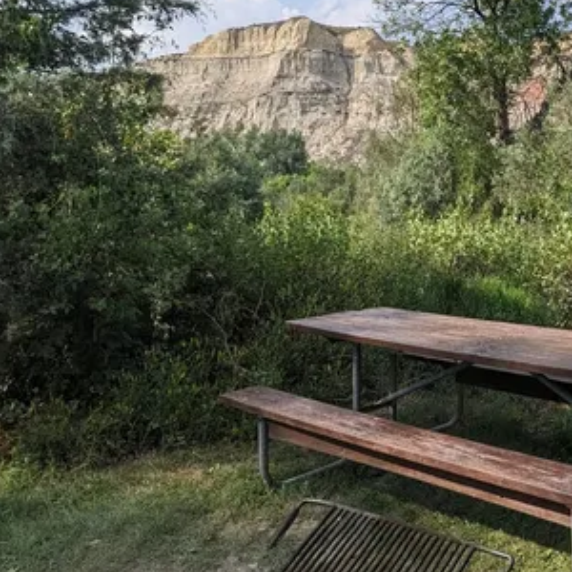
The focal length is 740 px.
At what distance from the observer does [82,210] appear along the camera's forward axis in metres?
4.97

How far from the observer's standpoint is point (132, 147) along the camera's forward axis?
5.72 meters

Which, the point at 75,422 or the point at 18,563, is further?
the point at 75,422

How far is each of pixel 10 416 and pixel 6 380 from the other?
0.30 m

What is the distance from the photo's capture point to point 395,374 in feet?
17.3

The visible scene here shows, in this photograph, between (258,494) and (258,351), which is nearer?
(258,494)

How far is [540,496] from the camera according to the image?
2.74 m

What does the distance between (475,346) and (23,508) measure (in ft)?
7.97

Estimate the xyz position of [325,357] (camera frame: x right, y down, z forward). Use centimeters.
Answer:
(30, 52, 563)

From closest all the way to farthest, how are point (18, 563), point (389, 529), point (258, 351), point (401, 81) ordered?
point (389, 529), point (18, 563), point (258, 351), point (401, 81)

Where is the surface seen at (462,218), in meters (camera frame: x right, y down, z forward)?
(2.08, -0.81, 8.62)

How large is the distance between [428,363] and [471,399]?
0.61 metres

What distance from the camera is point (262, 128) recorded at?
45623mm

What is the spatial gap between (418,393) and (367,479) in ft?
4.90

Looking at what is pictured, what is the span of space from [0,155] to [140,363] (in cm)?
168

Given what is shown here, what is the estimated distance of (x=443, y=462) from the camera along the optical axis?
3078 millimetres

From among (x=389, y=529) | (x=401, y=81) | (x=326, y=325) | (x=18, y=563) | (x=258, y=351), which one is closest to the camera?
(x=389, y=529)

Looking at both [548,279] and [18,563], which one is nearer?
[18,563]

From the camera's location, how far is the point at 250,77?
51.0 meters

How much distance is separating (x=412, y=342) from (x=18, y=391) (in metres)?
2.75

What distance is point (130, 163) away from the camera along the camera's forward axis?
18.0 feet

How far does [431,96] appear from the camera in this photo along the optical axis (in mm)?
17425

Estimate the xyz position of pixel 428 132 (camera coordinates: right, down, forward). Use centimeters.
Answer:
(351, -379, 1784)
